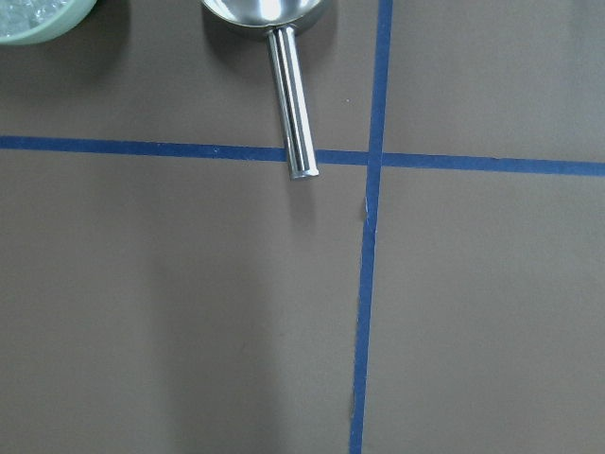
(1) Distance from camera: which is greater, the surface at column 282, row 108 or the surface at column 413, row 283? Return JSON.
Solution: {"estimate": "surface at column 413, row 283"}
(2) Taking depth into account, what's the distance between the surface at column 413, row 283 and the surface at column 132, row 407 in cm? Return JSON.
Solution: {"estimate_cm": 24.2}
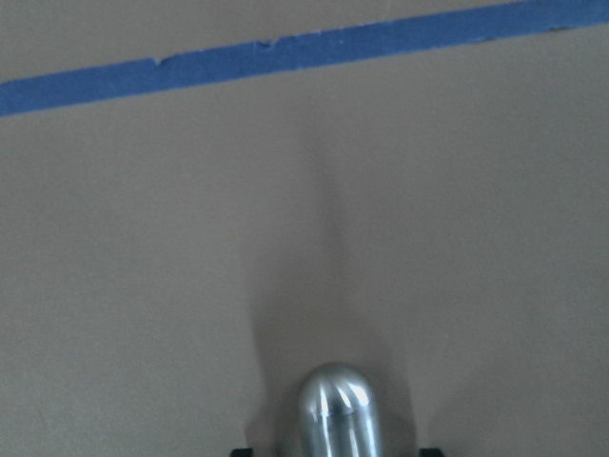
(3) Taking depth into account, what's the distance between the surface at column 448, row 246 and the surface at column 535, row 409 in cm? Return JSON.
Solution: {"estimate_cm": 6.8}
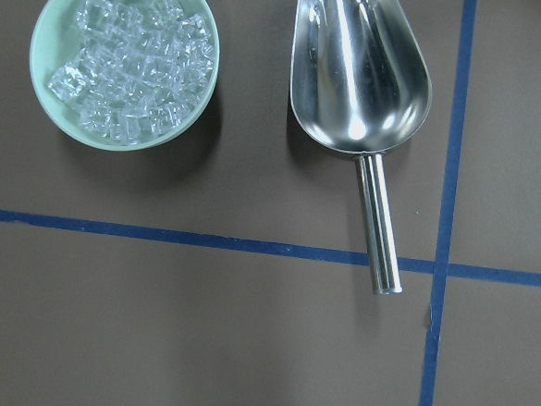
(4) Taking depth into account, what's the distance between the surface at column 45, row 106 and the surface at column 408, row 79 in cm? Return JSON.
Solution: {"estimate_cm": 25.7}
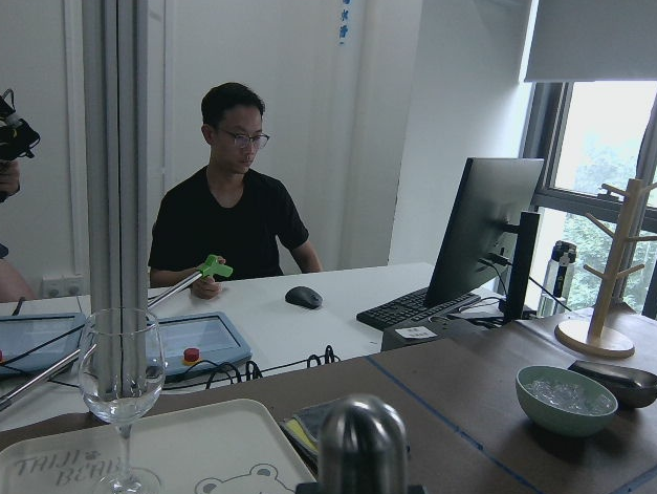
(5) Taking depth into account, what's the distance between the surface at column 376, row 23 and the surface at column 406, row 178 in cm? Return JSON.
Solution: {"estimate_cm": 79.2}
